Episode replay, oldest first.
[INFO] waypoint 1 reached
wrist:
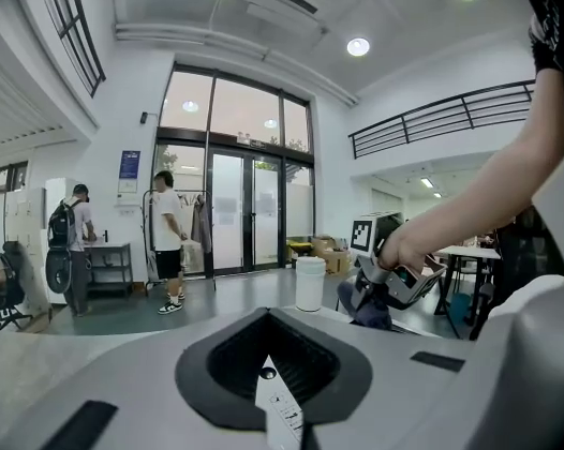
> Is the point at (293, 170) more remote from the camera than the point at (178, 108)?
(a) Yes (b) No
a
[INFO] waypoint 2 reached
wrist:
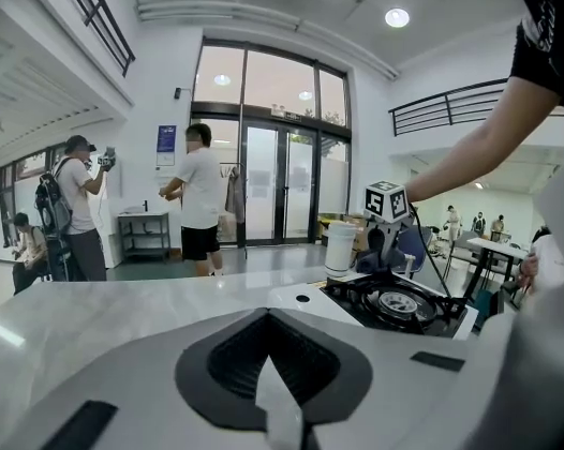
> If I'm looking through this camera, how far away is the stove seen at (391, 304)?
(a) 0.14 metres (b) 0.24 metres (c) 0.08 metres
b
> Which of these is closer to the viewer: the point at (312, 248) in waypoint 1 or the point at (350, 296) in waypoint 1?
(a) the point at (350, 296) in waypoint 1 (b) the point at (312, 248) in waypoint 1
a
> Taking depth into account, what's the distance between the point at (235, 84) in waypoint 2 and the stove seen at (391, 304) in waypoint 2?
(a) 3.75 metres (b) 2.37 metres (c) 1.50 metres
a
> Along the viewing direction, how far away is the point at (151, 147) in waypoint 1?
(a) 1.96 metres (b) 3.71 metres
a
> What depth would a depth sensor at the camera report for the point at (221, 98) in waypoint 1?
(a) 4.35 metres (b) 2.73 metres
b
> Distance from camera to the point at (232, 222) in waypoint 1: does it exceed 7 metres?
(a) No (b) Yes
a
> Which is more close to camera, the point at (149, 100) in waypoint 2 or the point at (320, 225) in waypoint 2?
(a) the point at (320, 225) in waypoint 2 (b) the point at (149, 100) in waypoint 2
b
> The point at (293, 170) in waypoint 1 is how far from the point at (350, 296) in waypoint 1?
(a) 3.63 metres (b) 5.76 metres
a
